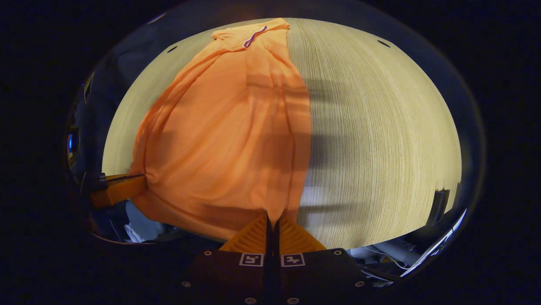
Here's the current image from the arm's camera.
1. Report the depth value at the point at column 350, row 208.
0.12 m, roughly.
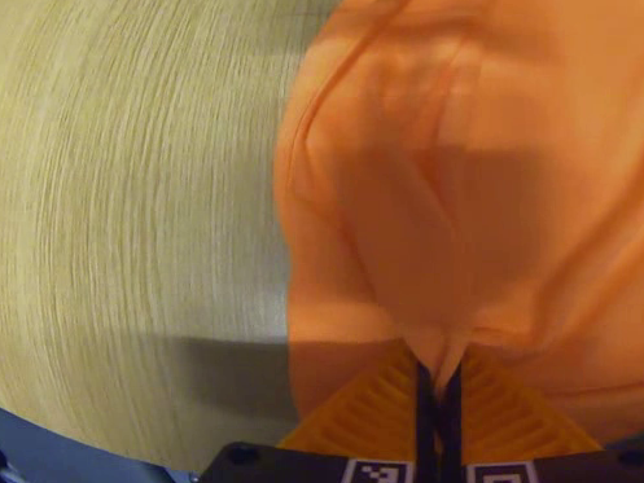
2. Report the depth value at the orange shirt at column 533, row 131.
0.16 m, roughly.
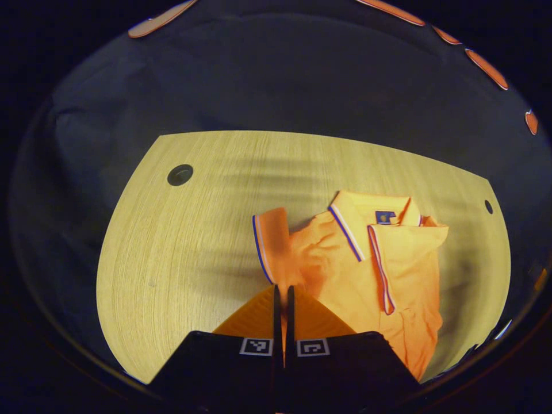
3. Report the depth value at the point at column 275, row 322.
0.09 m, roughly.
